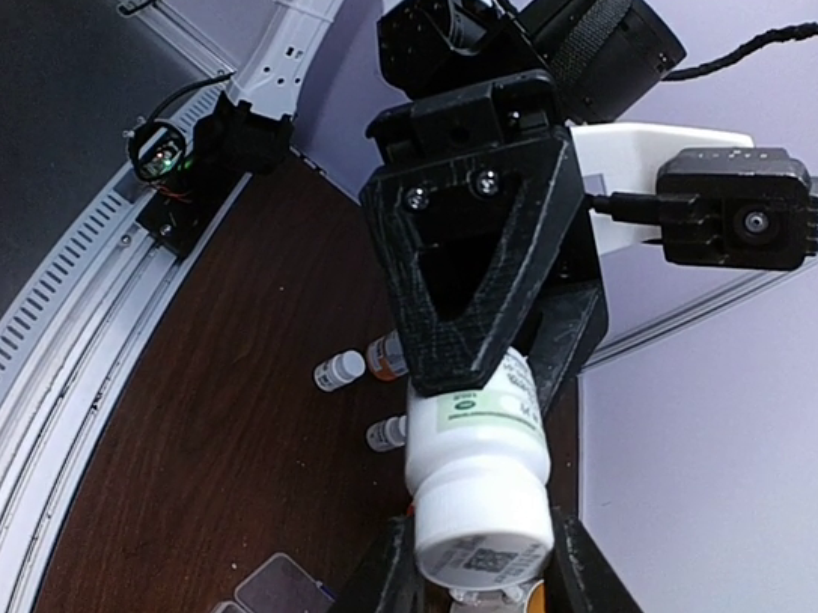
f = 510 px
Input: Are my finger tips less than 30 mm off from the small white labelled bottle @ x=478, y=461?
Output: yes
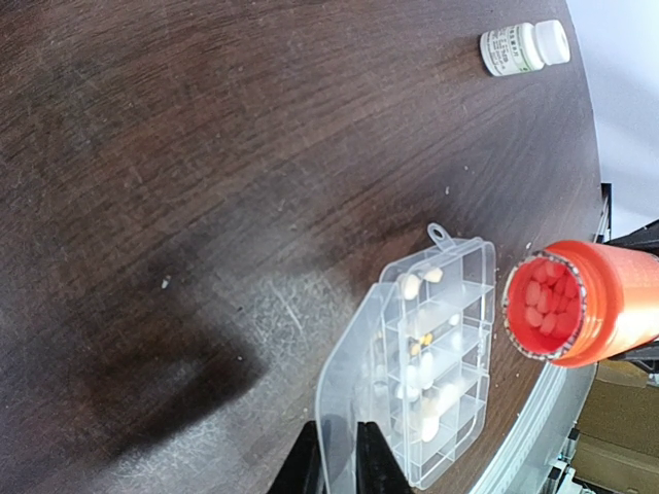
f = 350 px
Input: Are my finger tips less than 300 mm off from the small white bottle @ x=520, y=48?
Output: yes
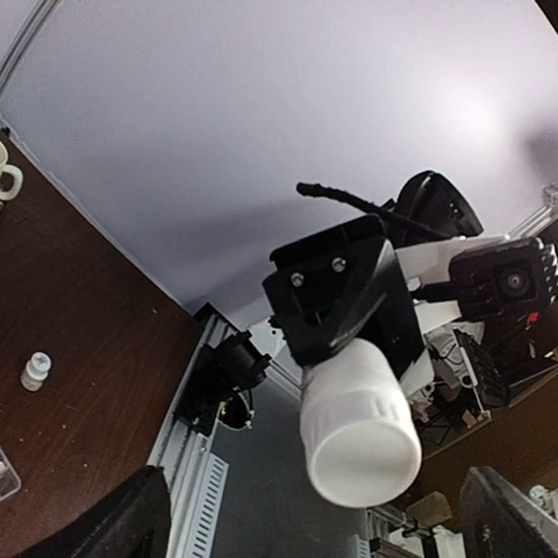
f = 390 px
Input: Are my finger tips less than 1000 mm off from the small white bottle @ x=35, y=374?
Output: yes
